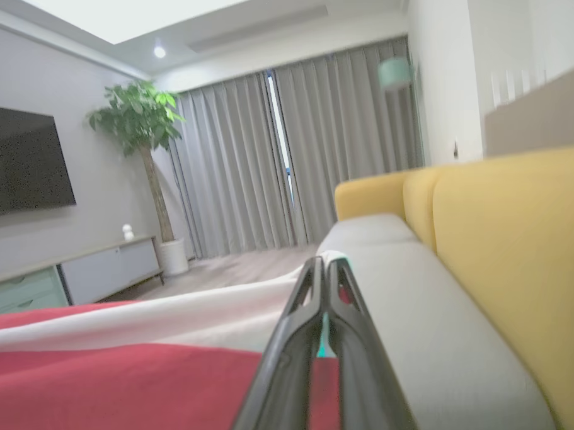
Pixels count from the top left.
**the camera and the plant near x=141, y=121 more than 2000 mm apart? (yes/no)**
Yes.

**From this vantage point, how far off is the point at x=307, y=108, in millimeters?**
3625 mm.

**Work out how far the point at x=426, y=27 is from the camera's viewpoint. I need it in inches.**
92.6 in.

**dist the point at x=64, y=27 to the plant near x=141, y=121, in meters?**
0.896 m.

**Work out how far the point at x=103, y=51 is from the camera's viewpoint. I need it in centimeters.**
330.6 cm.

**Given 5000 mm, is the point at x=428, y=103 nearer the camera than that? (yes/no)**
Yes.

